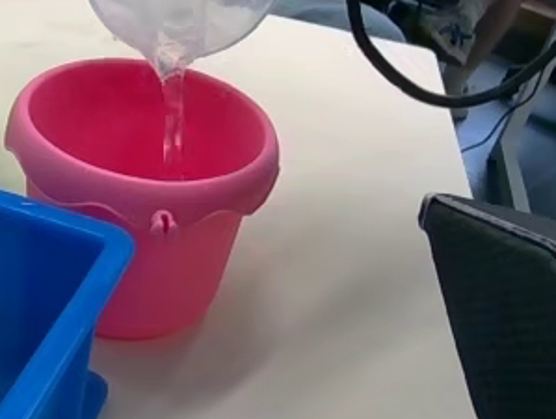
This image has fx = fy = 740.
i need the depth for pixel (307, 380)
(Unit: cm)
Approx. 34.1 centimeters
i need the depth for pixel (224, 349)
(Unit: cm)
Approx. 34.2 centimeters
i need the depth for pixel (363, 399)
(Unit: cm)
Approx. 34.0 centimeters
